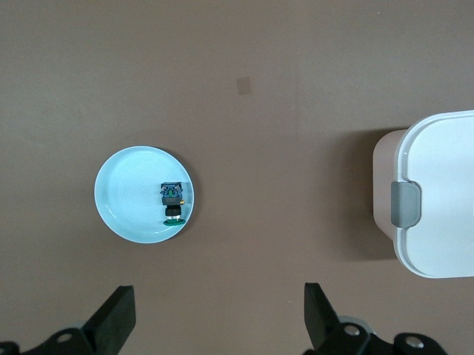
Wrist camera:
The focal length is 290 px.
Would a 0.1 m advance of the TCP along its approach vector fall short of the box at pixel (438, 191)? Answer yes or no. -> Yes.
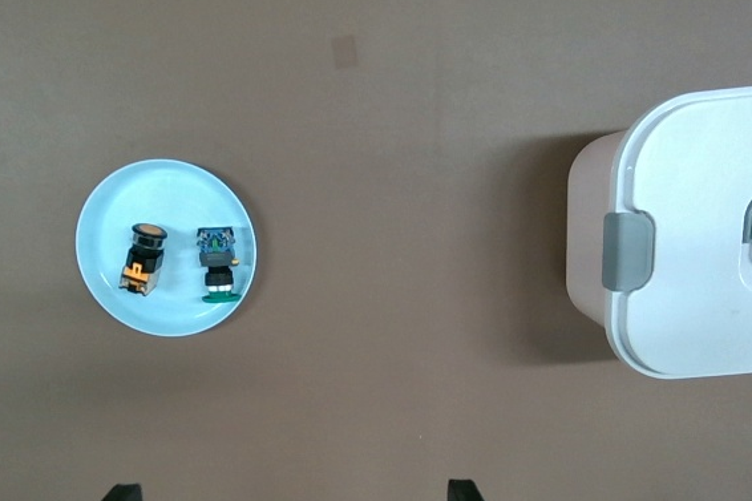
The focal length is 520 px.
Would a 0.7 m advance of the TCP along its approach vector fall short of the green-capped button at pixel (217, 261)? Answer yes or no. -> No.
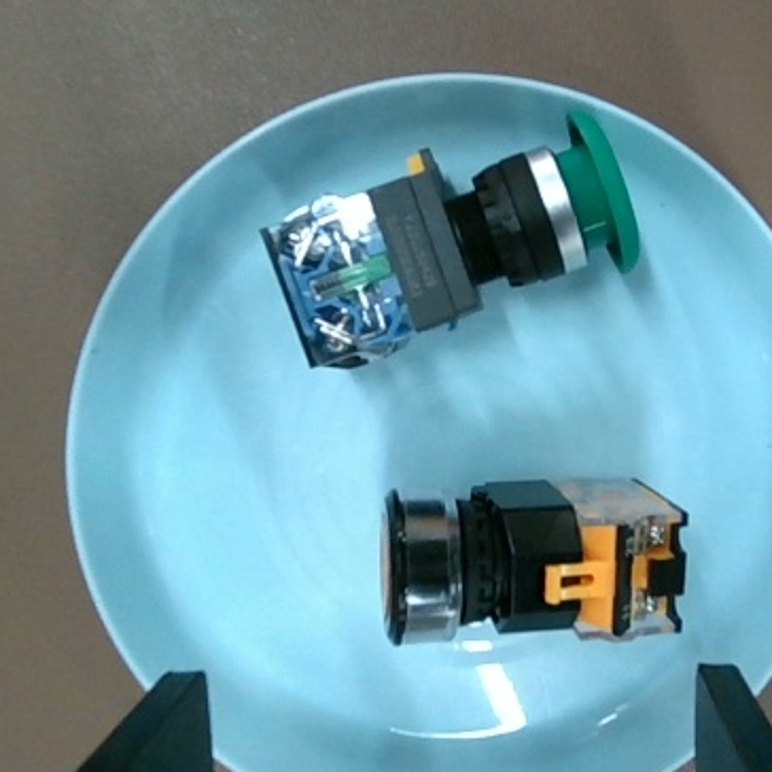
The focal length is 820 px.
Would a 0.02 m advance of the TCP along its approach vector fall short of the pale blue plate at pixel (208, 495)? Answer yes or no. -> Yes.
